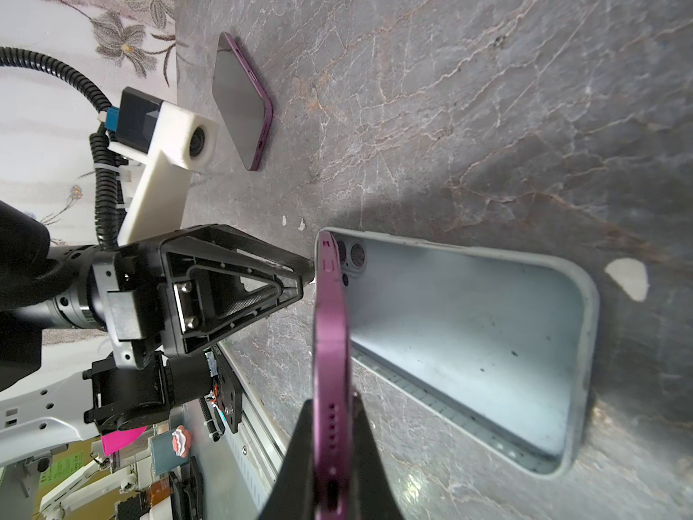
What distance is the spot at pixel <493, 469> from the camera at? [m]
Answer: 0.134
Which is closest to the camera between the spot at pixel <186, 147> and the spot at pixel <266, 356>?
Answer: spot at pixel <186, 147>
Given 0.4 m, is the spot at pixel <17, 313> nearer the camera than that?
Answer: yes
Would you say the spot at pixel <102, 178> lies more than 0.39 m from where the camera is?
Answer: no
Where along the depth axis is the spot at pixel <354, 209>, counting from the camera? [m]
Answer: 0.187
From where this photo was taken, how far away is the spot at pixel <184, 120>? [m]
Answer: 0.163
Can you estimate how far the spot at pixel <17, 313> is from the spot at pixel <493, 469>? [m]
Answer: 0.298
